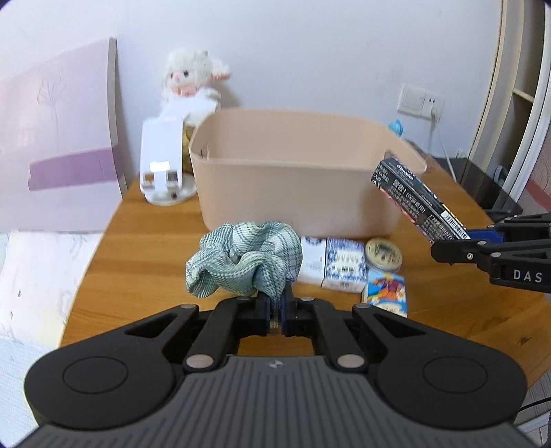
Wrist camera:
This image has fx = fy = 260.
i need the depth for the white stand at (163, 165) About 34.9cm.
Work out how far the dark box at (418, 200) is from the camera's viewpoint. It's about 20.0cm away.
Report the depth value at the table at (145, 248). It's about 30.9cm away.
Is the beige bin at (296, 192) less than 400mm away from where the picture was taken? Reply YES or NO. YES
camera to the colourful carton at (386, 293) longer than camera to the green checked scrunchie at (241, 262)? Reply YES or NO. YES
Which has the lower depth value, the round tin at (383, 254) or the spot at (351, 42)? The round tin at (383, 254), by the look of it.
